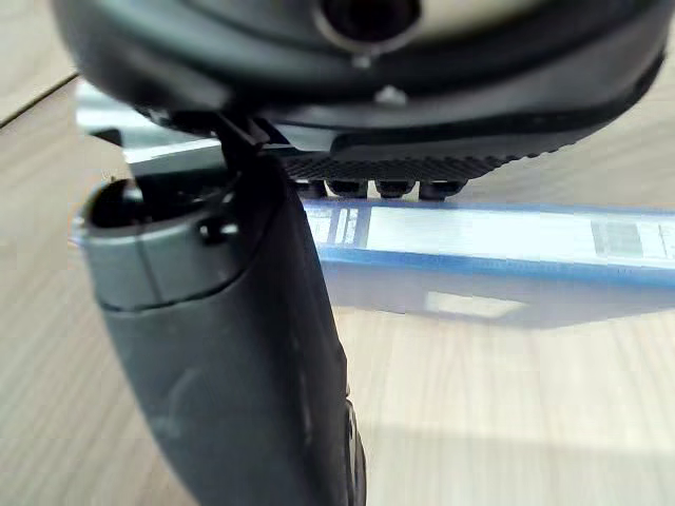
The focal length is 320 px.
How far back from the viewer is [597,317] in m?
0.150

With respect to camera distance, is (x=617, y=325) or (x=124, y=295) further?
(x=617, y=325)

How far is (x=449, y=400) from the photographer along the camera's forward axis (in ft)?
0.488

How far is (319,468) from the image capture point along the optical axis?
63 mm

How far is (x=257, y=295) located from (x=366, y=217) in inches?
4.07

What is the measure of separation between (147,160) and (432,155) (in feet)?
0.165

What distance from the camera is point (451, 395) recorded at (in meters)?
0.149

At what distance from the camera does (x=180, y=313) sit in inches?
1.83

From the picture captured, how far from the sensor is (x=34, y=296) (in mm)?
192

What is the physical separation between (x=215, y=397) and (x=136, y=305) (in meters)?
0.019

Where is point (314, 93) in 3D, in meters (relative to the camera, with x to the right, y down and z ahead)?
(-0.004, -0.024, 0.046)

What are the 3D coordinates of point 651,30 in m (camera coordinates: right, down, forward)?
(0.039, -0.029, 0.039)

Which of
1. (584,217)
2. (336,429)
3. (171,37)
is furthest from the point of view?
(584,217)

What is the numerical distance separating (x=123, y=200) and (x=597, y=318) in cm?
18.8

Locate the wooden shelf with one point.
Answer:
(505, 422)

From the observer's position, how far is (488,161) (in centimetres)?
6.9

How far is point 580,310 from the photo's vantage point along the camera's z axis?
0.152 meters

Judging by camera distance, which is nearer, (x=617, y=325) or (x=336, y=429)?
(x=336, y=429)
